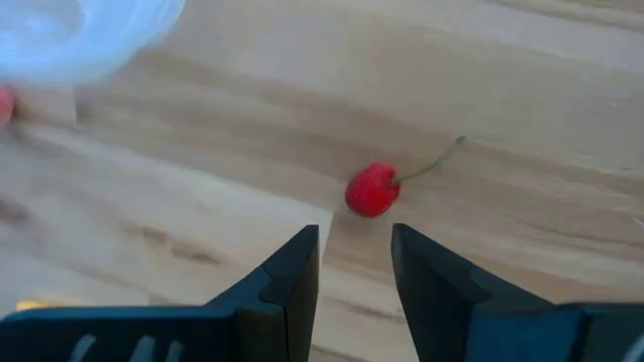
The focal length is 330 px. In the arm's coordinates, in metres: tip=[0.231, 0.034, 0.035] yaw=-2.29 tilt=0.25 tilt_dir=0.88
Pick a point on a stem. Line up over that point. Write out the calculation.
Stem: at (433, 165)
Going straight down, the gripper lands at: (372, 192)
Gap right in the image ≈ 0.025 m
Gap up in the image ≈ 0.013 m
Image right, in the arm's axes = (cos(yaw), sin(yaw)) = (cos(-2.29), sin(-2.29)) = (-0.659, -0.752)
Image up, in the arm's axes = (-sin(yaw), cos(yaw)) = (0.752, -0.659)
Move = gap right * image right + gap up * image up = 0.025 * (-0.659, -0.752) + 0.013 * (0.752, -0.659) = (-0.007, -0.027) m
New position = tip + move = (0.231, 0.034) + (-0.007, -0.027) = (0.224, 0.007) m
Distance to move = sqrt((-0.007)^2 + (-0.027)^2) = 0.028 m
Lined up before the move (within 0.02 m)? 0.028 >= 0.02, so no
